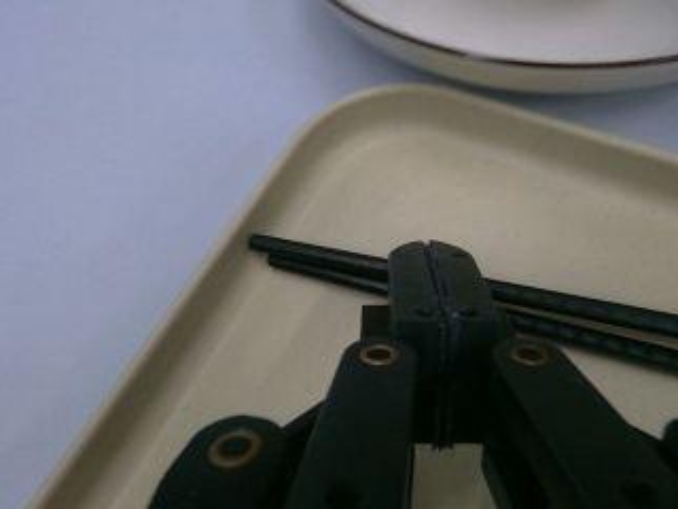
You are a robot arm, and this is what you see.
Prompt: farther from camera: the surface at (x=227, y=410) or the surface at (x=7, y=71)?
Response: the surface at (x=7, y=71)

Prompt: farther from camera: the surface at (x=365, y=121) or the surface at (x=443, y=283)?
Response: the surface at (x=365, y=121)

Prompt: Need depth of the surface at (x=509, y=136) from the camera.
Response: approx. 12.1 cm

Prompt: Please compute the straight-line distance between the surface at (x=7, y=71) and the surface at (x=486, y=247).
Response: approx. 18.5 cm

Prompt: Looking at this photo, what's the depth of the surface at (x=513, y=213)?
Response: approx. 11.6 cm

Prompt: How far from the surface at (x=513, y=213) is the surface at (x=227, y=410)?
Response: approx. 8.5 cm

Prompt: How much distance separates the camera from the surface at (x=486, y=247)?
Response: approx. 11.4 cm

